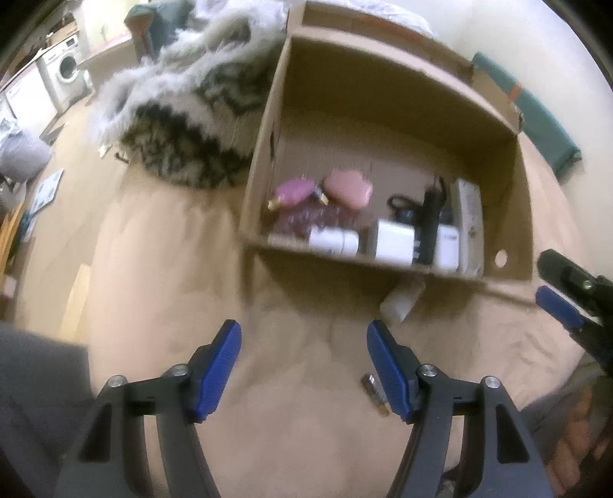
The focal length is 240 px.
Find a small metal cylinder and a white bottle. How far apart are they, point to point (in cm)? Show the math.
Small metal cylinder: pixel (376, 394), depth ≈ 17.7 cm
White bottle: pixel (331, 239), depth ≈ 20.9 cm
Difference across the image ≈ 14.2 cm
Depth difference = 20.9 - 17.7 = 3.2 cm
Distance = √(difference across the image² + depth difference²) = √(14.2² + 3.2²) = 14.6 cm
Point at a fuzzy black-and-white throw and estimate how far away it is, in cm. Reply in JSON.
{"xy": [183, 126], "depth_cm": 18.7}
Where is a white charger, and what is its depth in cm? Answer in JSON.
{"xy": [395, 243], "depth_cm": 21.5}
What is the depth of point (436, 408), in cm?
5.3
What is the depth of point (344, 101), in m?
0.21
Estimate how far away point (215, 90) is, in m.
0.18
